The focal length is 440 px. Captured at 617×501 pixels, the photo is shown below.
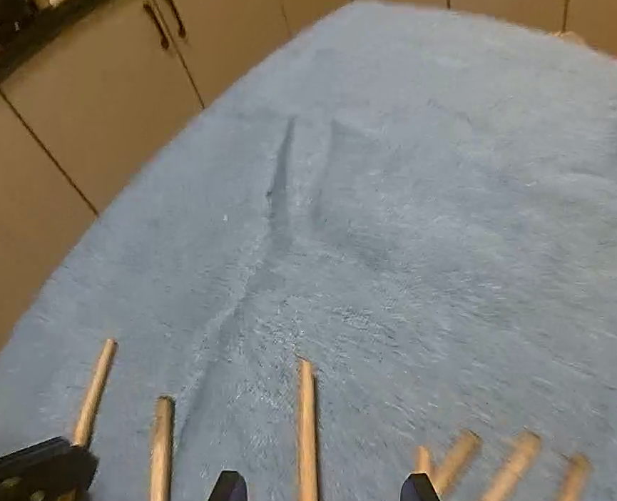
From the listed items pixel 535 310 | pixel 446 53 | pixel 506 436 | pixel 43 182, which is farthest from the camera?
pixel 43 182

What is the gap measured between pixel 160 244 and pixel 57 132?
72.7 cm

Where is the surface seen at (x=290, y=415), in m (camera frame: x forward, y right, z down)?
(0.152, -0.007, 0.060)

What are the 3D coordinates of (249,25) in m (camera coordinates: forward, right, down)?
(1.077, -0.158, -0.628)

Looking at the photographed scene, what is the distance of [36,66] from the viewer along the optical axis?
66.8 centimetres

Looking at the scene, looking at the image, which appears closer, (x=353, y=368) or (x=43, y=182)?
(x=353, y=368)

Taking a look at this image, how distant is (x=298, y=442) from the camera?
0.145 meters

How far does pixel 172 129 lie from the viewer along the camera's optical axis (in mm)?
1013

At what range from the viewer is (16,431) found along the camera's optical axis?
174mm

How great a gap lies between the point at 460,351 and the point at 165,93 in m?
0.982

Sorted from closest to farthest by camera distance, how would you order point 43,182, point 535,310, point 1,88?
point 535,310, point 1,88, point 43,182

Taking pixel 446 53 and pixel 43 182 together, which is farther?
pixel 43 182

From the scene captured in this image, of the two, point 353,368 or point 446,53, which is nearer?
point 353,368

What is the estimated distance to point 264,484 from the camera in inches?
5.41

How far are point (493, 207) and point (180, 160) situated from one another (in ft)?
0.608

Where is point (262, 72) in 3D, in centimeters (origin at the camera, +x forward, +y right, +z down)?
(32.1, -3.5, -14.1)

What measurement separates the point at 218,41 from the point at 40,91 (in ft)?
1.560

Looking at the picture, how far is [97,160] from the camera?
86.3 cm

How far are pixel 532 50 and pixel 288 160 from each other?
0.224m

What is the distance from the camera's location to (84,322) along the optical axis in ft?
0.671

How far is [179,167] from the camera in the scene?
0.264 meters

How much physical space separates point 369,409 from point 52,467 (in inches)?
4.67

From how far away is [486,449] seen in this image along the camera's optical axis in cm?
12.9
